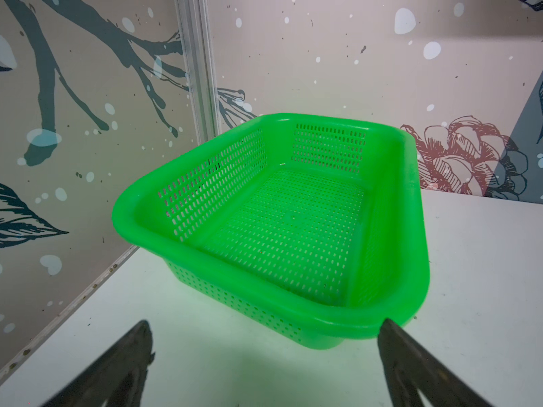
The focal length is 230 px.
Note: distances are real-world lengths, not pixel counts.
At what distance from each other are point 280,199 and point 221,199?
97mm

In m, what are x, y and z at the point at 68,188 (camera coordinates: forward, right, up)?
(0.263, -0.242, 0.017)

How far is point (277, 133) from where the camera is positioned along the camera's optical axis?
0.449 meters

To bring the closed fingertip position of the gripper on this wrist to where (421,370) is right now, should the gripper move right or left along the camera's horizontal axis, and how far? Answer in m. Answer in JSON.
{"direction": "right", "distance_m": 0.050}

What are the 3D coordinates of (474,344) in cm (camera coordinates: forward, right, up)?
(21.0, 17.8, -11.5)

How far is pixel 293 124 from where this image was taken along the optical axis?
444 mm

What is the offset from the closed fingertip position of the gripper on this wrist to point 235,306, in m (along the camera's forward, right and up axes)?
(0.120, -0.030, -0.041)

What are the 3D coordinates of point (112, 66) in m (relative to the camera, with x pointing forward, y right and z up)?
(0.292, -0.212, 0.170)

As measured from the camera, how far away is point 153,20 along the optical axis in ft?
1.118

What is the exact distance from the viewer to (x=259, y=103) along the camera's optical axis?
0.467 metres

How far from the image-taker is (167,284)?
0.253 meters

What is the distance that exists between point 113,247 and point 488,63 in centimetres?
62.5

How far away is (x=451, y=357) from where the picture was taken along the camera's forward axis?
7.90 inches

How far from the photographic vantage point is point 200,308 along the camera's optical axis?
23.0cm

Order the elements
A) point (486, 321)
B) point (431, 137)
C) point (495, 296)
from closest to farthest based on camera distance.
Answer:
1. point (486, 321)
2. point (495, 296)
3. point (431, 137)

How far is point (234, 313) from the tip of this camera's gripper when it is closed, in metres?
0.146

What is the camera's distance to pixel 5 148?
20.5cm

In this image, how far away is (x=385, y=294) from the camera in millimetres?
141

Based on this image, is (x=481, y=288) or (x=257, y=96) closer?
(x=481, y=288)

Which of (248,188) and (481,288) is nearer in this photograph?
(481,288)

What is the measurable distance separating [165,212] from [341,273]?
0.208 meters

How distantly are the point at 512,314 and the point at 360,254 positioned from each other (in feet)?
0.468

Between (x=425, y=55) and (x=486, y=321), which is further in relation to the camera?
(x=425, y=55)

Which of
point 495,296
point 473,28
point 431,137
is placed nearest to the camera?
point 495,296

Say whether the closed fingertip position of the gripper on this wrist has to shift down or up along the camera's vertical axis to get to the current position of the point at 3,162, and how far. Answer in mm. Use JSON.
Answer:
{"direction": "up", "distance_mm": 85}

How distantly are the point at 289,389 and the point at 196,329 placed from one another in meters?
0.094

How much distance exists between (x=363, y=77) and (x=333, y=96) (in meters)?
0.056
